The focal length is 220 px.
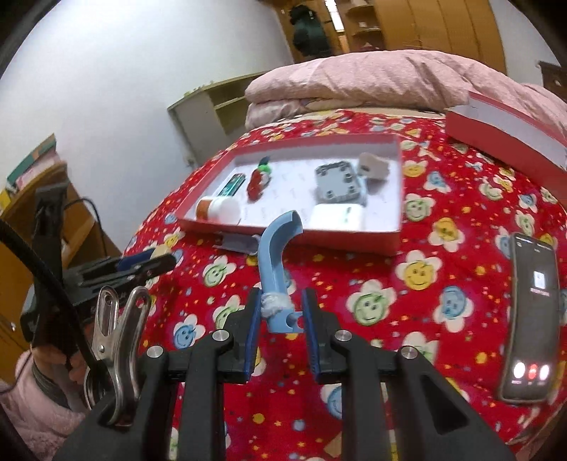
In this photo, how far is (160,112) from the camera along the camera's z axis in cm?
116.8

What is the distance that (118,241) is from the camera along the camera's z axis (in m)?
1.091

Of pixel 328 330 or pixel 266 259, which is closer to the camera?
pixel 328 330

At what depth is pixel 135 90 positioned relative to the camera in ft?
3.118

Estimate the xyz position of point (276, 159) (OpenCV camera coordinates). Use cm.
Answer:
(-1.1, -13.0, 34.3)

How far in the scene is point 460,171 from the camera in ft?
0.672

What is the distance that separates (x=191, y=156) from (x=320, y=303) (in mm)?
1661

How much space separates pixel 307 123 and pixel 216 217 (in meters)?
0.414

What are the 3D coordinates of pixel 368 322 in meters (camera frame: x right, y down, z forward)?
(0.064, 0.063, 0.147)

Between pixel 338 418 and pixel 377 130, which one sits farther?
pixel 377 130

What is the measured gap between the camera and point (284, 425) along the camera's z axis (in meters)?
0.114

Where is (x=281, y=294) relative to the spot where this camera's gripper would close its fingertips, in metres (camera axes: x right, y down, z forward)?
(-0.002, -0.007, -0.014)

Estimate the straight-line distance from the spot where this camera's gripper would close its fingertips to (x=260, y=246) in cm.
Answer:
3.5

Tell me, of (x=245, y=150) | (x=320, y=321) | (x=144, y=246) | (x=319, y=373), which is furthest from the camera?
(x=245, y=150)

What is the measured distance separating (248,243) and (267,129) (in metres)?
0.491

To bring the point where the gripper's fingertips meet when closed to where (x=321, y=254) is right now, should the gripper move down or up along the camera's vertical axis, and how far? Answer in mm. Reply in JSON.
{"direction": "up", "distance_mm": 22}

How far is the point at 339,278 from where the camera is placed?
0.180m

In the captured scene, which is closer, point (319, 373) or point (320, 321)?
point (319, 373)

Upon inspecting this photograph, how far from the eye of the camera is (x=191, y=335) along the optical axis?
186 mm

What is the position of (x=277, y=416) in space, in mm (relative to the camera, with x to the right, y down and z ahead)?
(-5, 128, 120)

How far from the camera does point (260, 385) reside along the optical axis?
139 mm

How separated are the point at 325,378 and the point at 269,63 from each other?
120.16 inches

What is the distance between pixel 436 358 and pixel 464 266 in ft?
0.270

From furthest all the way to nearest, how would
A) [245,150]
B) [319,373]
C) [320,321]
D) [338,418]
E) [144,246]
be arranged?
1. [245,150]
2. [144,246]
3. [338,418]
4. [320,321]
5. [319,373]

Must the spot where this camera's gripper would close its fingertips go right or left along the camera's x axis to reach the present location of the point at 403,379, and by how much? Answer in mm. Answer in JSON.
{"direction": "right", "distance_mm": 39}

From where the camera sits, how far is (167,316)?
211mm

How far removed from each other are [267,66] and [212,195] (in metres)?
2.687
